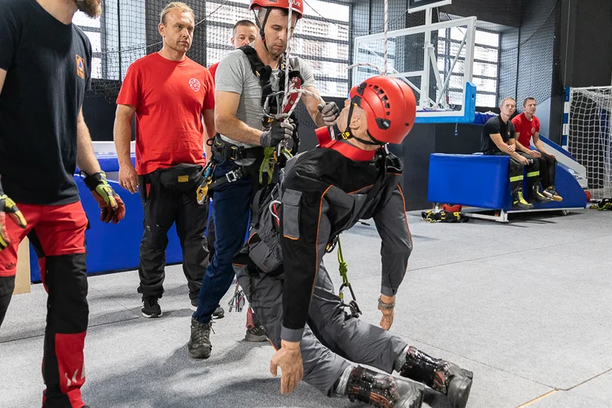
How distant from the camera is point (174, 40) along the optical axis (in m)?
3.02

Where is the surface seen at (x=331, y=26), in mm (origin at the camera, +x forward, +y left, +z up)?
(8026, -359, 2569)

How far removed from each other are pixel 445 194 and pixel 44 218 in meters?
6.66

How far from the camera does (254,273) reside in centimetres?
210

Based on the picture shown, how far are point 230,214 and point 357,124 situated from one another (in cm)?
84

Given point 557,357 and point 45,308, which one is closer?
point 557,357

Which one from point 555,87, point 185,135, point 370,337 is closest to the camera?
point 370,337

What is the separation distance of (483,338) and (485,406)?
81 centimetres

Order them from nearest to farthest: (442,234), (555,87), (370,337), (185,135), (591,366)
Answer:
(370,337) < (591,366) < (185,135) < (442,234) < (555,87)

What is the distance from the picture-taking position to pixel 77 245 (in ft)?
5.77

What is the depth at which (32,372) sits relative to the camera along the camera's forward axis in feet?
7.59

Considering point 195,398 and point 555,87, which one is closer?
point 195,398

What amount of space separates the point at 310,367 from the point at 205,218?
1422mm

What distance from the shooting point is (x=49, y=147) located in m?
1.66

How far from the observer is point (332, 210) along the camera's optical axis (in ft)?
5.94

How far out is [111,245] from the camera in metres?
4.09

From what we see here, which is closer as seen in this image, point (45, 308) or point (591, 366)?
point (591, 366)

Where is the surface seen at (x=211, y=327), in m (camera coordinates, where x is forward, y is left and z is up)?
(2.63, 0.45, -0.59)

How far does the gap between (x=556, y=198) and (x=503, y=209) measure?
3.16 ft

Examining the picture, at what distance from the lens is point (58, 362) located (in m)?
1.77

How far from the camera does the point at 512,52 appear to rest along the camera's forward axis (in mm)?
10545

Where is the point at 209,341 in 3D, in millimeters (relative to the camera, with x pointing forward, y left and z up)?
(2613, 457, -648)

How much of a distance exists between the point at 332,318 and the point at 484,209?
615 cm
